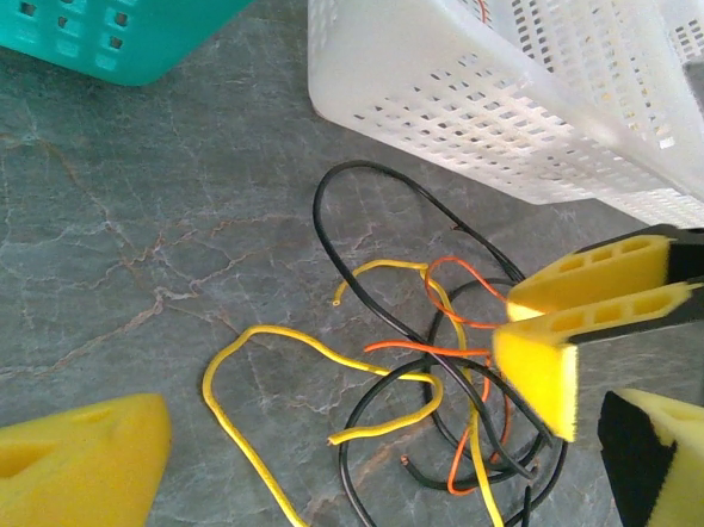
which way do i move the gripper sideways to line up with the teal basket located at (117, 19)?
left
which way does the white perforated plastic basket located at (557, 100) move in the image to get to the teal basket located at (117, 19), up or down?
up
Which way — right or left — should the gripper move to line up with the white perforated plastic basket located at (557, 100)?
right
Does moving the gripper forward 20cm result in the fingertips stopping short of the white perforated plastic basket located at (557, 100)? (Y/N)
N
